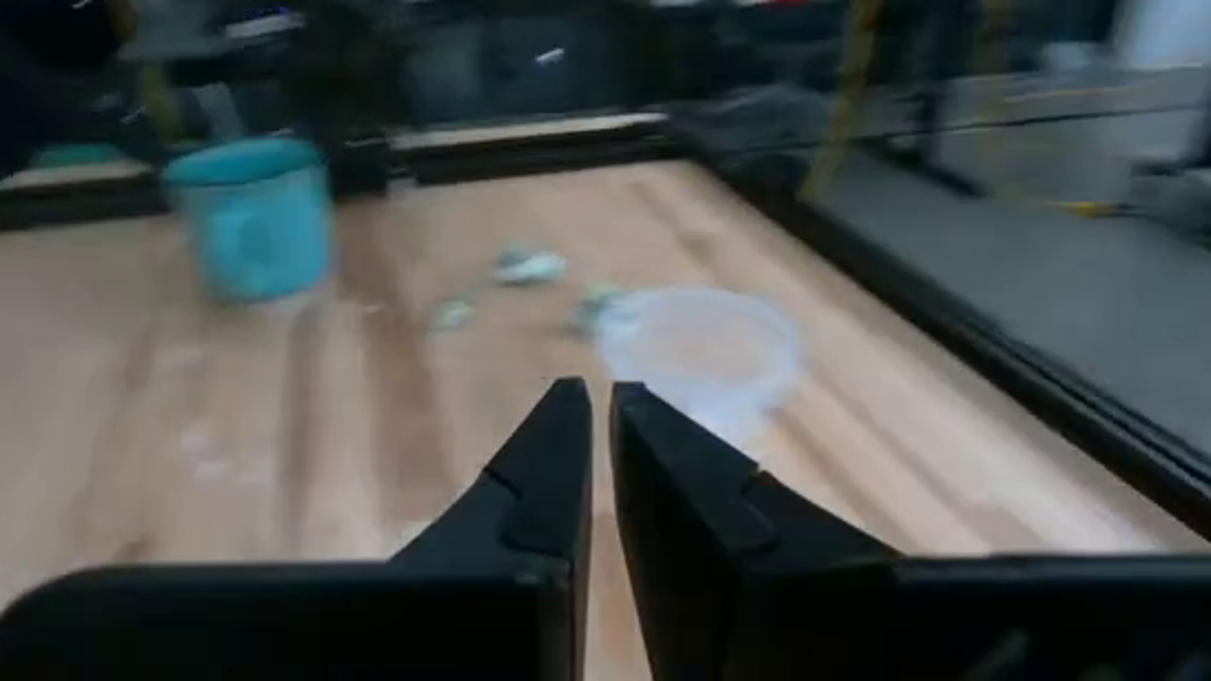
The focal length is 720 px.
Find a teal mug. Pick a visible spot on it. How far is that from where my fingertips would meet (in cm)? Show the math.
Where the fingertips would meet: pixel (610, 406), depth ~ 10.9 cm
Teal mug: pixel (245, 185), depth ~ 47.8 cm
Ahead = object depth - fingertip depth = 47.8 - 10.9 = 36.9 cm
Right of the fingertips ~ -20.8 cm
Down from the fingertips ~ -8.5 cm
Straight-line distance = sqrt(ahead**2 + right**2 + down**2) = sqrt(36.9**2 + (-20.8)**2 + (-8.5)**2) = 43.2 cm
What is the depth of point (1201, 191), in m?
2.740
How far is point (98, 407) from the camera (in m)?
0.420
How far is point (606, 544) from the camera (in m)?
0.327
